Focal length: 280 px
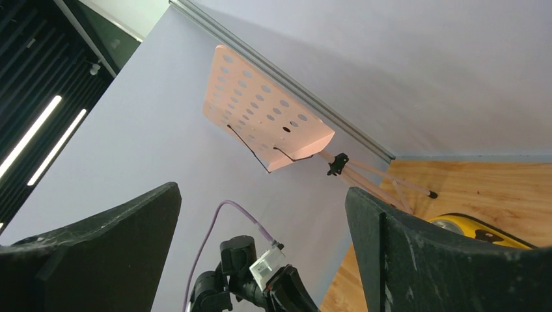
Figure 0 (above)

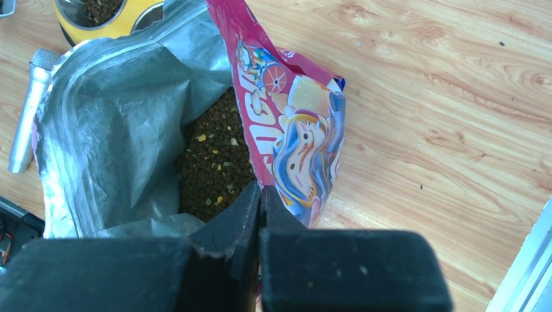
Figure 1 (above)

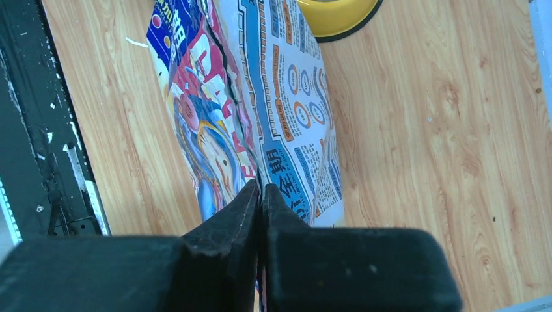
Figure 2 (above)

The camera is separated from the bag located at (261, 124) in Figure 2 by one hundred seventy-four millimetres.
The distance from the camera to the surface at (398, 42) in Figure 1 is four hundred twelve millimetres.
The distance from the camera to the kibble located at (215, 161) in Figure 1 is three hundred sixty-one millimetres.
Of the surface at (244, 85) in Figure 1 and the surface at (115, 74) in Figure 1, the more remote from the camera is the surface at (115, 74) in Figure 1.
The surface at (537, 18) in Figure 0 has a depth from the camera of four hundred millimetres.
